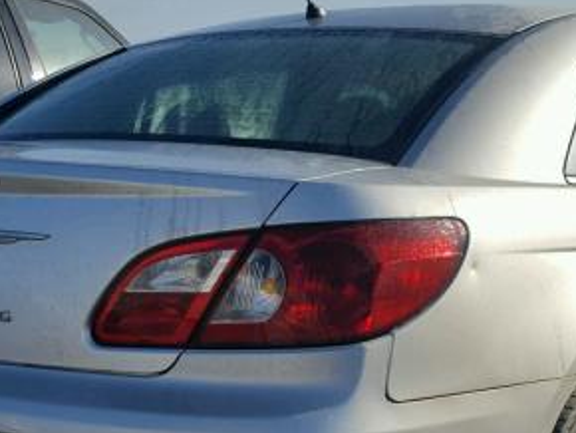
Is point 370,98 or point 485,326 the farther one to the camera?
point 370,98

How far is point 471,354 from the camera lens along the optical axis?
2251mm

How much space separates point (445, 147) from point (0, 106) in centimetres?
141

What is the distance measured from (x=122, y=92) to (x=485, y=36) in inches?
36.1

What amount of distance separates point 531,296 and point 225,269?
657 millimetres

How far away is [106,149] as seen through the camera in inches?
99.6

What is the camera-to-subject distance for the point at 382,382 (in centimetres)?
211

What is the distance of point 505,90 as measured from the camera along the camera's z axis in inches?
105

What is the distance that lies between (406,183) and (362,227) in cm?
17

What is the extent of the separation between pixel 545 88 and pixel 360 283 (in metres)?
0.88

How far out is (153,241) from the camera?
217cm

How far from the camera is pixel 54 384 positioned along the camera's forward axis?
2153mm

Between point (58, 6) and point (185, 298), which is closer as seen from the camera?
point (185, 298)

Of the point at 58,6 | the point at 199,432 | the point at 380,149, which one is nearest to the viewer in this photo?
the point at 199,432

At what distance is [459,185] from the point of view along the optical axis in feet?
7.78

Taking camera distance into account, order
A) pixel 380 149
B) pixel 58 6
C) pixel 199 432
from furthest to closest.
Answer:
pixel 58 6 → pixel 380 149 → pixel 199 432

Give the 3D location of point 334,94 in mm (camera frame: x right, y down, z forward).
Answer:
(107, -277, 2776)

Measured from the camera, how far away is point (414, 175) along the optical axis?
2.35 metres

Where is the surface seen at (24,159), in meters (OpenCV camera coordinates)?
(-0.52, -0.11, 2.41)

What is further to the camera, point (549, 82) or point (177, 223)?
point (549, 82)

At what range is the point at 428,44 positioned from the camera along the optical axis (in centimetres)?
291

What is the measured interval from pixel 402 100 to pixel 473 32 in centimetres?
39

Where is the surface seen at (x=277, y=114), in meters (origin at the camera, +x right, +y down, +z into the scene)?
(-0.02, -0.23, 2.74)
